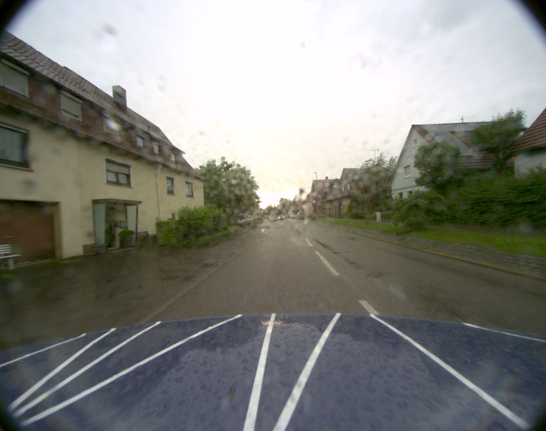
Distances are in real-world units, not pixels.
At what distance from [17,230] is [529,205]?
19074mm

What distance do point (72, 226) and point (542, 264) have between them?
48.1 feet

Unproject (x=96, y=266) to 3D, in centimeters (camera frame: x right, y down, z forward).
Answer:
(-625, 173, 675)

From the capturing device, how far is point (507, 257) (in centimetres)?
500

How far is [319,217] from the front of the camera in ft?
108

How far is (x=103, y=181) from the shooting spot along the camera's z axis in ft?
29.7

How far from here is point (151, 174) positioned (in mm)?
12008

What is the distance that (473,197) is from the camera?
401 inches

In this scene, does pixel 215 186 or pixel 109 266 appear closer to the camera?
pixel 109 266

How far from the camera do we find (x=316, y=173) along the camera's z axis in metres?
33.4

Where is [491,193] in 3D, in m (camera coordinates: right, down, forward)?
(10.49, -1.19, 9.25)

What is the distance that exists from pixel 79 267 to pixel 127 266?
161 centimetres

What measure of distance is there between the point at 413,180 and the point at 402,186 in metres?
1.51

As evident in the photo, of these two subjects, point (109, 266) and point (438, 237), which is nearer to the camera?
point (109, 266)

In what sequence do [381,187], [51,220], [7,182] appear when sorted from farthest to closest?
[381,187] → [51,220] → [7,182]

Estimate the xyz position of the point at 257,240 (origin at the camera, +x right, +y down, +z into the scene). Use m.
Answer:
(-1.17, 1.55, 13.29)

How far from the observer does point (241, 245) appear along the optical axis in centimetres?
1107

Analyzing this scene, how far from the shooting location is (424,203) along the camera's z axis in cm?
876

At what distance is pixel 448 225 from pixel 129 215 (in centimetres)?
1812

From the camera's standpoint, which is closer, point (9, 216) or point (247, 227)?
point (9, 216)

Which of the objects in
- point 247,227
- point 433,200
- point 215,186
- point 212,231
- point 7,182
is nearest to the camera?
point 7,182

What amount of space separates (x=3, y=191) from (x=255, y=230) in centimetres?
1694

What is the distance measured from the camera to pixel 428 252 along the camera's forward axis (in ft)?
22.7
